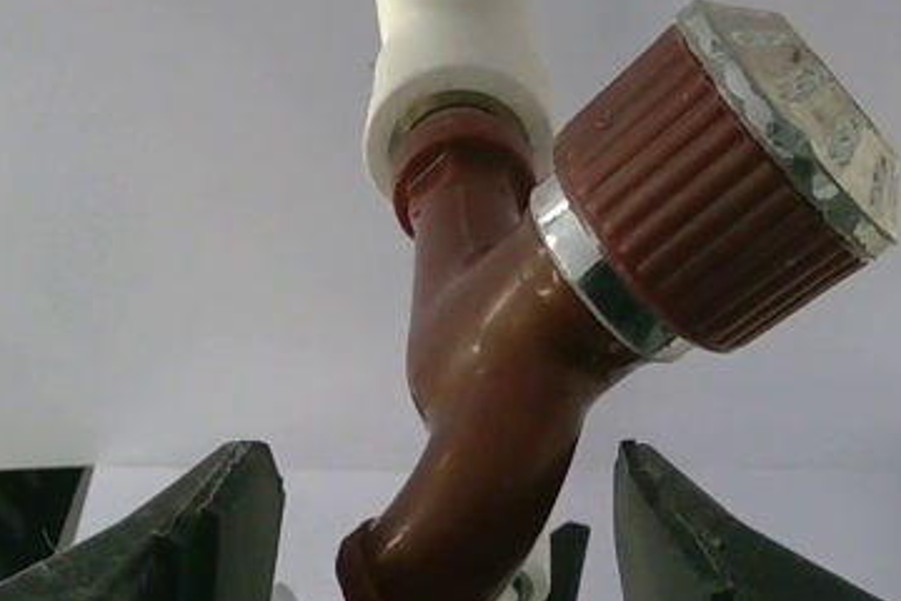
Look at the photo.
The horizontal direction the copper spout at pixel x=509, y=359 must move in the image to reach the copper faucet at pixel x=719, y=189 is right.
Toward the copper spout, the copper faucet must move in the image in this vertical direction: down.
